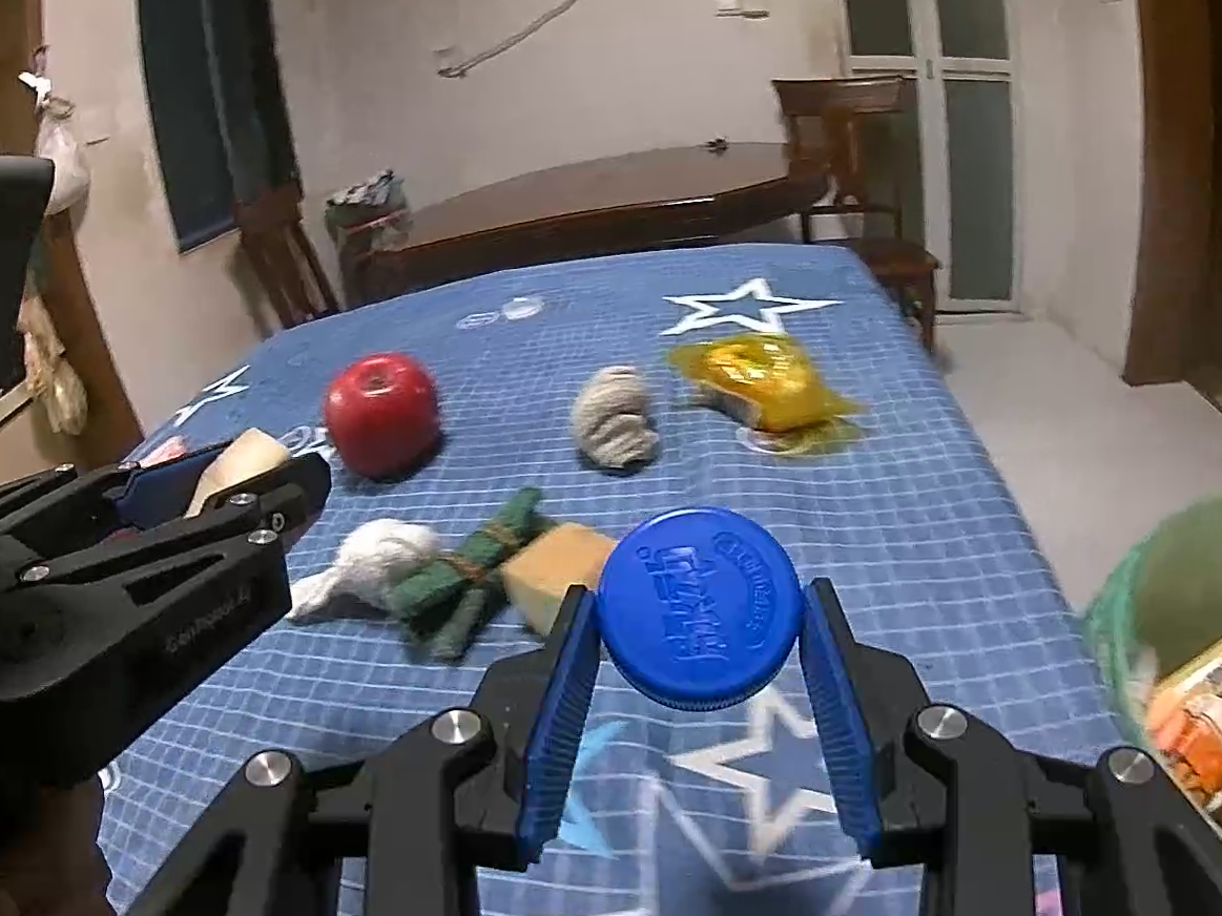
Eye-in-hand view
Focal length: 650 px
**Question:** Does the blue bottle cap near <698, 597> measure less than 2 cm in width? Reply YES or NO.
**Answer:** NO

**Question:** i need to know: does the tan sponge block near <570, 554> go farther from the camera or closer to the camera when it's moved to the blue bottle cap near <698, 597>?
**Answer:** closer

